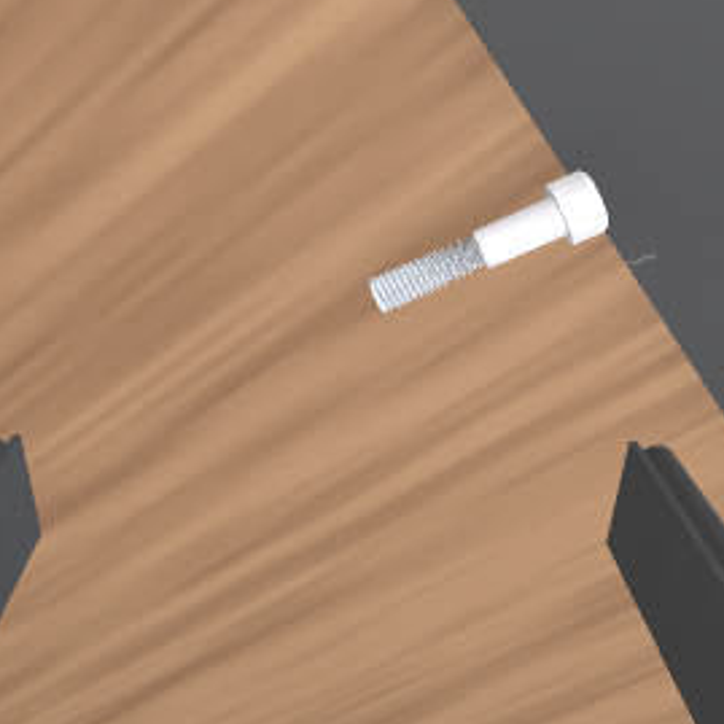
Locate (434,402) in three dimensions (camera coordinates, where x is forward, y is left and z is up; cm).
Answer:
(12.9, -1.2, -0.7)

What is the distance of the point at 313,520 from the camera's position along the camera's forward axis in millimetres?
142

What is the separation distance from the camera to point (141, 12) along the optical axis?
0.094 meters

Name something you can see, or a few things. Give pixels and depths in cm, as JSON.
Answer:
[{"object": "bolt", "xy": [501, 240], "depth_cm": 10.4}]

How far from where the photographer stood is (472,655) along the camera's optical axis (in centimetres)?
16.3

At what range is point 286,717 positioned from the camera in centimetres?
17.1

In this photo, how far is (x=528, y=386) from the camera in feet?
0.422

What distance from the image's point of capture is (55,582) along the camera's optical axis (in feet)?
0.484

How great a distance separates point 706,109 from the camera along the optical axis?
0.104m

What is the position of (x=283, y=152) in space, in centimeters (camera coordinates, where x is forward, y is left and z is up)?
(10.5, 1.2, 3.1)

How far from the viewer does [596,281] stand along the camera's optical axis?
119 mm
